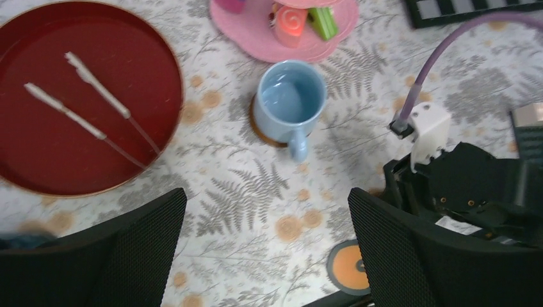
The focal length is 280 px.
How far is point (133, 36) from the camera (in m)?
0.442
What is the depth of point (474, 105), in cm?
50.0
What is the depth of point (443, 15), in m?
0.500
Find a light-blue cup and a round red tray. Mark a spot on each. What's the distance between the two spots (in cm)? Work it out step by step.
Light-blue cup: at (289, 99), depth ~ 44.2 cm
Round red tray: at (38, 147), depth ~ 39.9 cm
Gap across the image ~ 37.8 cm
Depth gap = 44.2 - 39.9 = 4.3 cm
Total distance = sqrt(gap across the image**2 + depth gap**2) = sqrt(37.8**2 + 4.3**2) = 38.0 cm
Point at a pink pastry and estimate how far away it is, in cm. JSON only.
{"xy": [292, 22], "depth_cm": 44.2}
